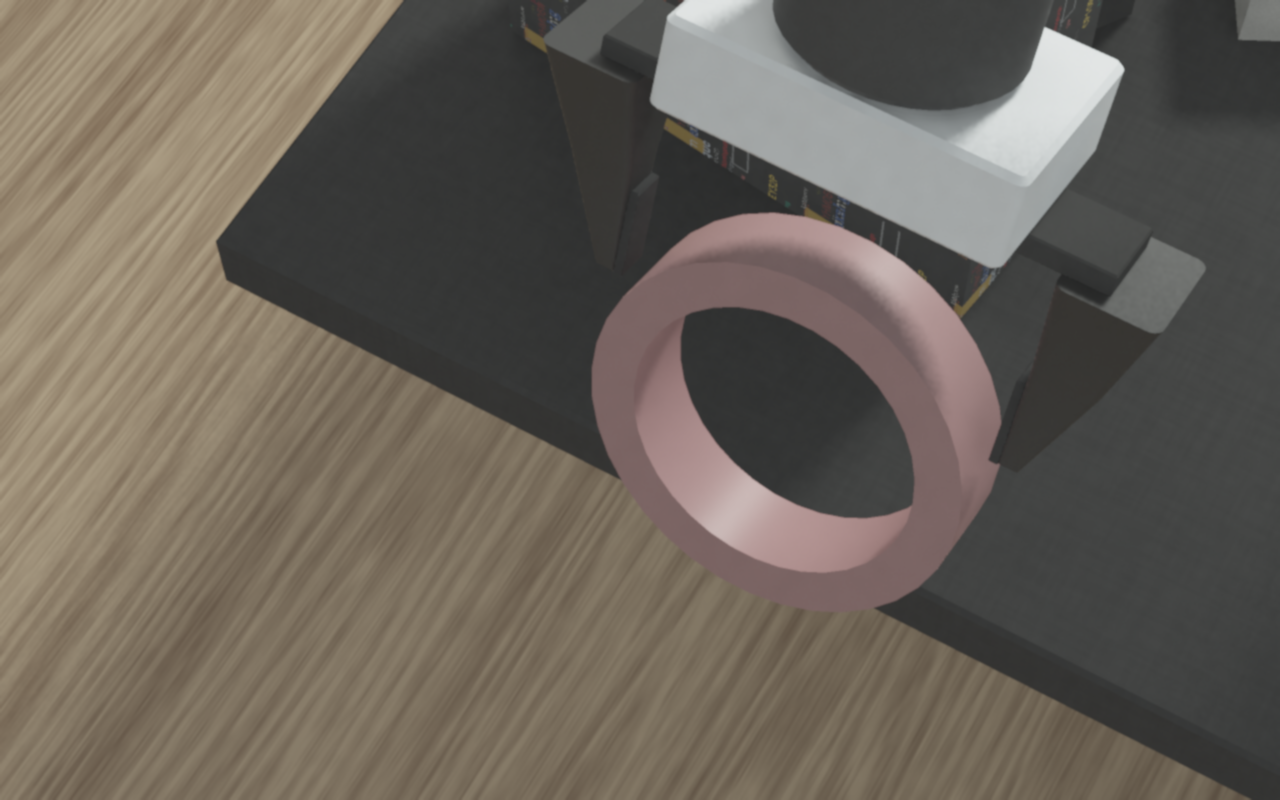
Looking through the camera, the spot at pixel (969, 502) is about 61 cm away.
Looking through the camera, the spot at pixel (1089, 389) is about 57 cm away.
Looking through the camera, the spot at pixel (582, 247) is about 92 cm away.
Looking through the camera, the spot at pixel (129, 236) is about 178 cm away.
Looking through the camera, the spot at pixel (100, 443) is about 170 cm away.
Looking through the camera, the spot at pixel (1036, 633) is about 84 cm away.
